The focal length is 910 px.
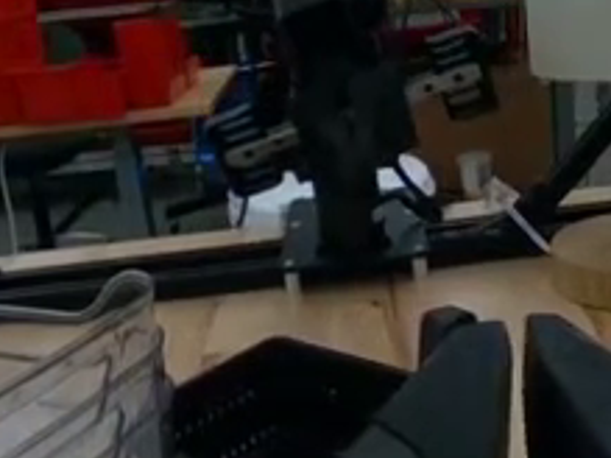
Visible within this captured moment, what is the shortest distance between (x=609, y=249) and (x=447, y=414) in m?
0.661

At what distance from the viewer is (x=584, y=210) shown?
0.827 meters

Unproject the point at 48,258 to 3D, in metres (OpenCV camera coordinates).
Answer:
(-0.252, 0.029, 0.960)

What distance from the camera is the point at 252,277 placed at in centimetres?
82.0

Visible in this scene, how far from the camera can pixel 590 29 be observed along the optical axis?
1.987 feet

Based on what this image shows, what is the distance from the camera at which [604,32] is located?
59.9cm

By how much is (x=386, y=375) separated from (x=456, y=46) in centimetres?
21.6

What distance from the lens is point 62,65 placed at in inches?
95.60

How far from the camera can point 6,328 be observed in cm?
79.1

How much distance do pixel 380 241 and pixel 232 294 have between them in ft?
0.450

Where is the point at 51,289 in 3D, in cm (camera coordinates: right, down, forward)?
(-22.0, 5.3, 84.6)

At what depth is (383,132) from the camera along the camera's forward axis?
0.580m

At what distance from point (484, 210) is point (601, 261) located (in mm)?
223

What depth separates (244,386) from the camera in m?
0.571

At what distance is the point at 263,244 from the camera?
2.909 ft

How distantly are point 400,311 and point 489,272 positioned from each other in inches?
4.14

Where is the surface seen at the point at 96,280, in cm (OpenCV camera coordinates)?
(-18.4, 4.6, 85.7)

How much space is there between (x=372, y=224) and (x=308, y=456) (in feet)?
1.011
